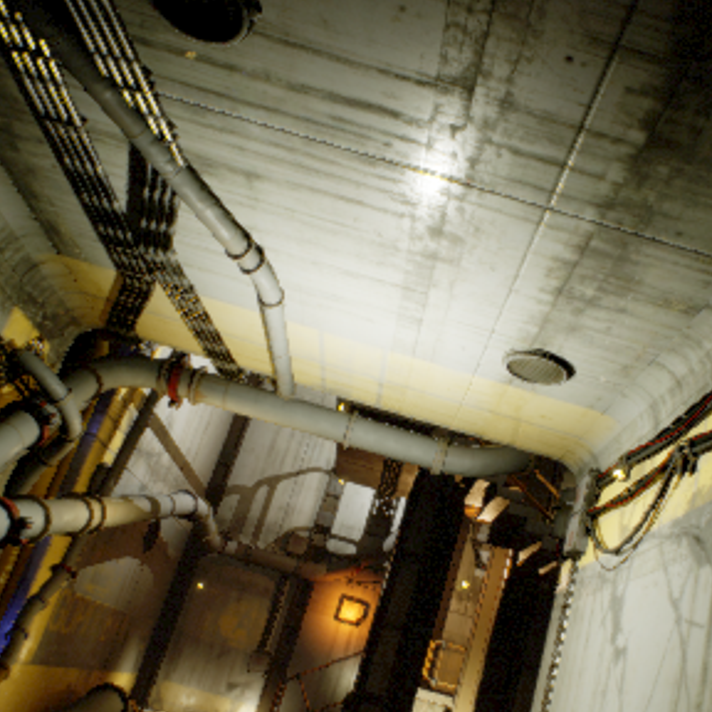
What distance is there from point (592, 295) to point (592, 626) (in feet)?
13.3

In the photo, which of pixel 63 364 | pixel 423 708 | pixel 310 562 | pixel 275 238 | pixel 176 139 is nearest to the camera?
pixel 176 139

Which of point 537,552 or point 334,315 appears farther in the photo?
point 537,552

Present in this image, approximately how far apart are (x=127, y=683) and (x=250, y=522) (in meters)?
5.49

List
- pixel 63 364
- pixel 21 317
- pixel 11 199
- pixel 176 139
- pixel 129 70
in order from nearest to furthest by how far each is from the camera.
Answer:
1. pixel 129 70
2. pixel 176 139
3. pixel 11 199
4. pixel 21 317
5. pixel 63 364

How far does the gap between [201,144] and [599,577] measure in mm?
6592

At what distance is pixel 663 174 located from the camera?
19.6 feet

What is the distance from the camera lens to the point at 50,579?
13.5 meters

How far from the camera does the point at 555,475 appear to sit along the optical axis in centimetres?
1753

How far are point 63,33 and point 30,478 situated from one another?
23.8 ft

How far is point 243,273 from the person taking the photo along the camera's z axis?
8.90 m

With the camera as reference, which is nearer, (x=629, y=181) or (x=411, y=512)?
(x=629, y=181)

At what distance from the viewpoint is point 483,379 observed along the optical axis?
10.2m

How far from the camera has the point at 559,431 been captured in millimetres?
10981

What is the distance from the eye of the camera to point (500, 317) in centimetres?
865

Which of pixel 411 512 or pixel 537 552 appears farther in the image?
pixel 411 512

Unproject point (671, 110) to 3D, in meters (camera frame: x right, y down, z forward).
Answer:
(2.16, -1.65, 5.42)

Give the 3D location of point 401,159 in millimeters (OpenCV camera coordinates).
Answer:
(408, -1611, 6816)

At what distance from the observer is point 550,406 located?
33.9ft

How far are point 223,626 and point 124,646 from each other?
10.9 ft

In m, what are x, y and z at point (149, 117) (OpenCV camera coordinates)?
(-1.73, -2.00, 7.19)

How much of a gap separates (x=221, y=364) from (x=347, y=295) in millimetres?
3612

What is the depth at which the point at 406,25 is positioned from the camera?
557 centimetres
